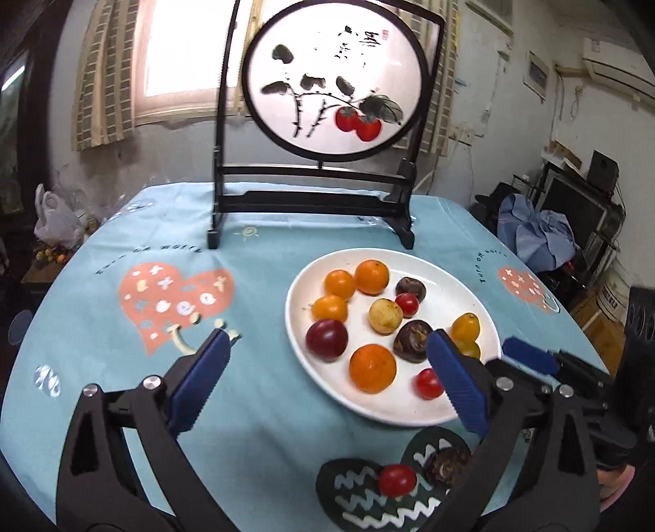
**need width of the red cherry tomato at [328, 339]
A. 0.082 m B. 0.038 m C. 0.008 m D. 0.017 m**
B

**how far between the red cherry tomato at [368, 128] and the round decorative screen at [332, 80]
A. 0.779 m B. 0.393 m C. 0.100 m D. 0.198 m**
C

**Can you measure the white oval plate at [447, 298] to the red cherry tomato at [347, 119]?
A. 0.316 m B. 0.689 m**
A

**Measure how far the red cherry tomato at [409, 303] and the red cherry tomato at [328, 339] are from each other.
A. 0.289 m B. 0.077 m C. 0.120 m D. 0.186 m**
C

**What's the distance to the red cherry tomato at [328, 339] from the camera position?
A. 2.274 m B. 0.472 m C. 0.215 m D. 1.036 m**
C

